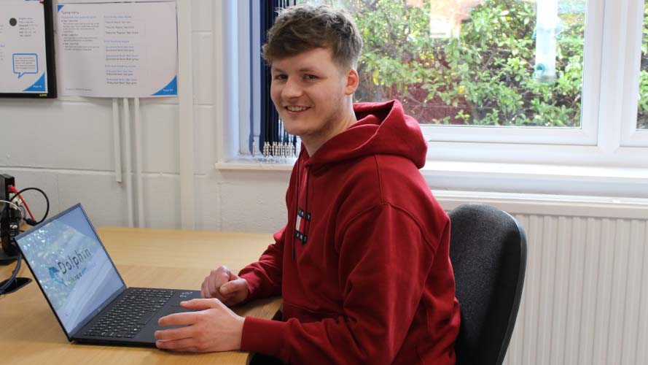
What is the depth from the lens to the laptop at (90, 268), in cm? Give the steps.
Edge pixels: (15, 239), (155, 344)
Actual size parallel to the image plane ≈ 36.1 cm
Apparent size = √((155 − 15)² + (344 − 239)²) = 175 px
Focal length ≈ 620 px
Distance from the camera = focal length × actual size ÷ apparent size = 620 × 36.1 ÷ 175 = 127.9 cm
